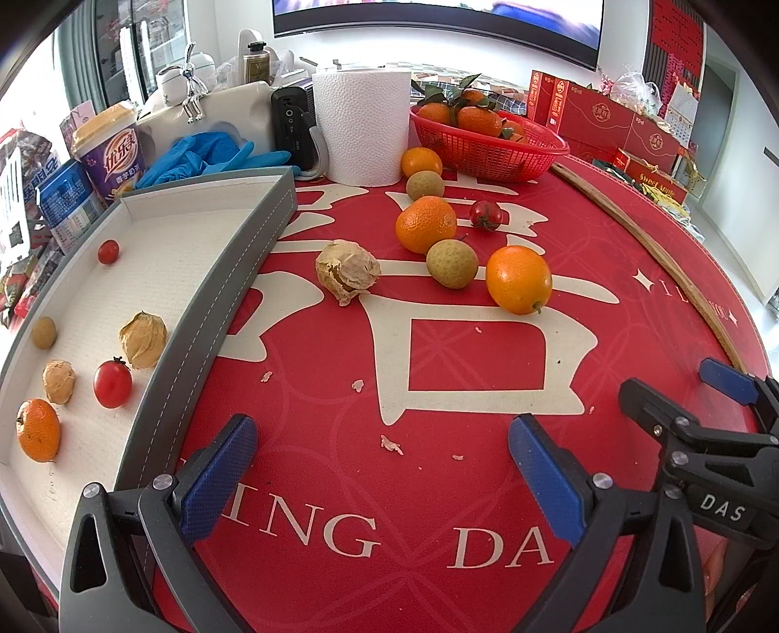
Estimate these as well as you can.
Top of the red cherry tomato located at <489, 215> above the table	20 millimetres
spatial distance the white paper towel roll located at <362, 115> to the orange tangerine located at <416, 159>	56 millimetres
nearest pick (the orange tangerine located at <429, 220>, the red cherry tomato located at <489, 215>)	The orange tangerine
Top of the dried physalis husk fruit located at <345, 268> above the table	25 millimetres
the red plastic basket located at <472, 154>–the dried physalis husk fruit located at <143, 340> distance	266 millimetres
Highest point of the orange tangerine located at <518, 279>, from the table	31 millimetres
